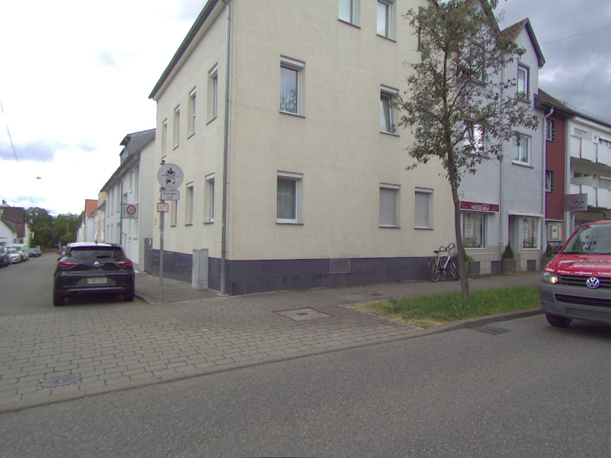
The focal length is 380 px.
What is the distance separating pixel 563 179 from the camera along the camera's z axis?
22869mm

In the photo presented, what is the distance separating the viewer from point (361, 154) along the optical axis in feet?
38.3

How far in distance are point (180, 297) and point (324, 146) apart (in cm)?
565

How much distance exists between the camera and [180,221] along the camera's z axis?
1297 centimetres

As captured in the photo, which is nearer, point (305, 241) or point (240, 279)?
point (240, 279)

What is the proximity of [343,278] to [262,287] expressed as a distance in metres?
2.69

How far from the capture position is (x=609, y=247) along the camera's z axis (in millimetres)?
6903

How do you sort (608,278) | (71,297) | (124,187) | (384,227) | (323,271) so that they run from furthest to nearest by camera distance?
(124,187), (384,227), (323,271), (71,297), (608,278)

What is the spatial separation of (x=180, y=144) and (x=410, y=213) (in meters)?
8.31

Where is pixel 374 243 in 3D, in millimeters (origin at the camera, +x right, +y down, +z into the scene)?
(2139, 434, 11971)

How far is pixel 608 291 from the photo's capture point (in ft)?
20.6

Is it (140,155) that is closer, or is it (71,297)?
(71,297)

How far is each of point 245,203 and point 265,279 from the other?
1.98 metres

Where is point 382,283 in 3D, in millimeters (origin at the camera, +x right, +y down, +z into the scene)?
(2284, 1567, 11318)

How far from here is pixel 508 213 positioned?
687 inches

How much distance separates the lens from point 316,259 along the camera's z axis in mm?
10659

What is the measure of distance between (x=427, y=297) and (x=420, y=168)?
5556mm

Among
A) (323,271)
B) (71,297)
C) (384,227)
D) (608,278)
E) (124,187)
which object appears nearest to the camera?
(608,278)

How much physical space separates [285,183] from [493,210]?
10.00m

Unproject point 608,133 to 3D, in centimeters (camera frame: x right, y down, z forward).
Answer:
(2238, -682, 2929)

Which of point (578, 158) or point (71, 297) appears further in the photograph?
point (578, 158)

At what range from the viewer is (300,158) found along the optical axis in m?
10.4

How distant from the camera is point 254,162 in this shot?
9645mm
